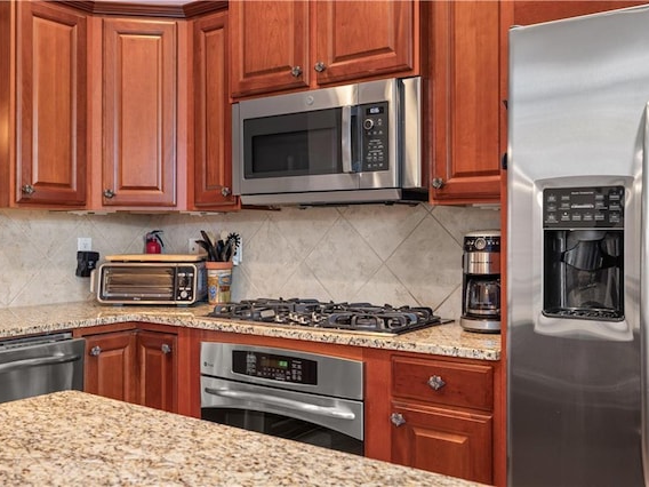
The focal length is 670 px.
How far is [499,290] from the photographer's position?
7.91 feet

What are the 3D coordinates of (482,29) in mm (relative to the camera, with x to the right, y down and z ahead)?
(568, -769, 2404)

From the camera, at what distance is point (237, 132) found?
302 centimetres

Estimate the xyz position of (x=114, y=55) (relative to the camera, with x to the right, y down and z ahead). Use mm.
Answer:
(-1031, -924, 3264)

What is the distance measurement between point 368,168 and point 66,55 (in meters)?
1.61

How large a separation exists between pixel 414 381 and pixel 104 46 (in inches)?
87.4

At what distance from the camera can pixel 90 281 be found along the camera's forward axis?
140 inches

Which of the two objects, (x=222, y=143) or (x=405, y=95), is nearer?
(x=405, y=95)

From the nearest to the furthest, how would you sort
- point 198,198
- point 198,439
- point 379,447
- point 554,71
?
point 198,439 → point 554,71 → point 379,447 → point 198,198

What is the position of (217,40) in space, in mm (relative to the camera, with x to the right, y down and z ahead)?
(-512, -972, 3190)

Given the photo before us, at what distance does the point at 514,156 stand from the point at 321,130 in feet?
3.32

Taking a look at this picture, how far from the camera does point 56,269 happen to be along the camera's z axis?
3.48 metres

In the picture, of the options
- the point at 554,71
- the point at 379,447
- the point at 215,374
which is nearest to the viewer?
the point at 554,71

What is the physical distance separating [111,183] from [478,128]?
182 cm

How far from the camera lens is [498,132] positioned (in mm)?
2375

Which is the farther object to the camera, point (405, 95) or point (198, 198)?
point (198, 198)

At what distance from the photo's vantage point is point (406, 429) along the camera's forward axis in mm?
2282

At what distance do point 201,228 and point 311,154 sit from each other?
1.12m

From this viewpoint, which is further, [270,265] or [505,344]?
[270,265]

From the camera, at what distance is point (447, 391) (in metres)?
2.20

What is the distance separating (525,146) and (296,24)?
4.28 feet

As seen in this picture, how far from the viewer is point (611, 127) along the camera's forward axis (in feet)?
5.90

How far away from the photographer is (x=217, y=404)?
9.04ft
